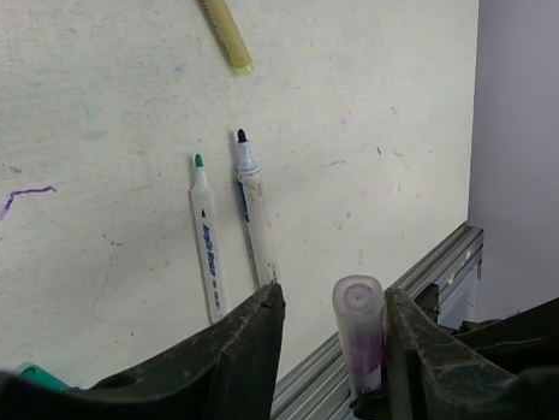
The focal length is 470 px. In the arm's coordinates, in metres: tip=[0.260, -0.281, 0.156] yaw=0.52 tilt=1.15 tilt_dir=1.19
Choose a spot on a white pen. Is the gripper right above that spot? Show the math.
White pen: at (202, 196)
Where the gripper would land: (74, 238)
Gap right in the picture: about 0.071 m
Gap up in the picture: about 0.009 m
Picture right, in the arm's axes = (cos(yaw), sin(yaw)) = (cos(0.52), sin(0.52)) = (0.868, 0.497)
Picture up, in the arm's axes = (-sin(yaw), cos(yaw)) = (-0.497, 0.868)
Move = gap right * picture right + gap up * picture up = 0.071 * (0.868, 0.497) + 0.009 * (-0.497, 0.868) = (0.057, 0.043) m
Goal = tip + move = (0.260, -0.281) + (0.057, 0.043) = (0.317, -0.238) m
Length of the move = sqrt(0.057^2 + 0.043^2) = 0.071 m
Lined up (within 0.02 m)? 0.071 >= 0.02, so no
